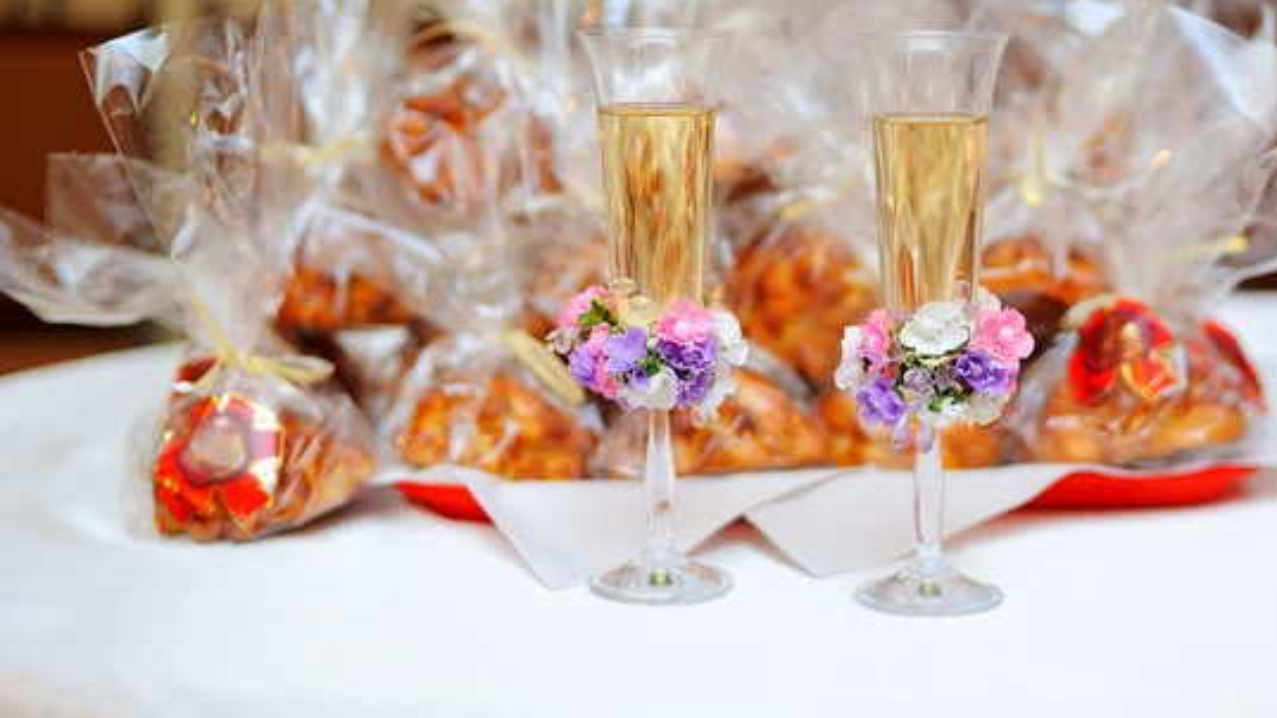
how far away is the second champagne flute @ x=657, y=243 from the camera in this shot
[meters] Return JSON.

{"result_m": 1.120}

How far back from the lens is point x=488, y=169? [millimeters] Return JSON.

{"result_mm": 1333}

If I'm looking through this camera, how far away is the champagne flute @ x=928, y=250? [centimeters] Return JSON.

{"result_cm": 109.8}

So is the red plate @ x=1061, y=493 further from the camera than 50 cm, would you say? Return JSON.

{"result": true}

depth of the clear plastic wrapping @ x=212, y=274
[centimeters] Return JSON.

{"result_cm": 124.0}

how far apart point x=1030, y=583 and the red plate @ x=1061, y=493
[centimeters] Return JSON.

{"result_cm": 11.3}

